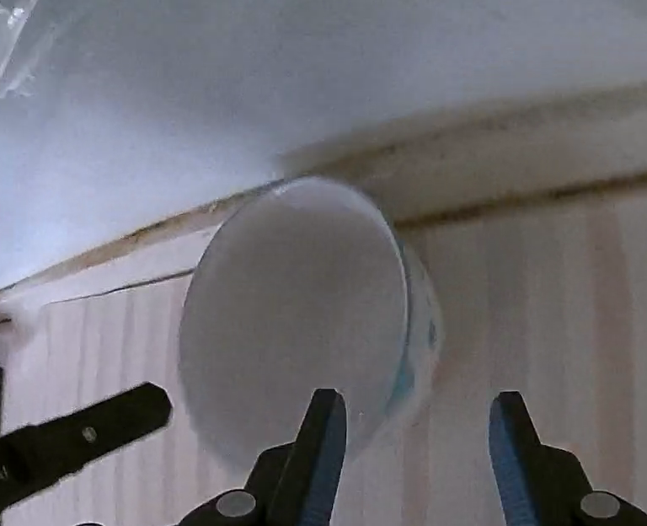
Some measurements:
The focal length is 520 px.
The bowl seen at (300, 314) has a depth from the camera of 20.8 cm.
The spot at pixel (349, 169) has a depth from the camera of 20.7 cm.
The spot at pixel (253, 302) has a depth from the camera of 21.0 cm.
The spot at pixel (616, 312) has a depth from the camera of 16.7 cm.
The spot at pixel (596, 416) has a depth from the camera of 16.2 cm.
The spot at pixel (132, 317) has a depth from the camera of 35.0 cm.
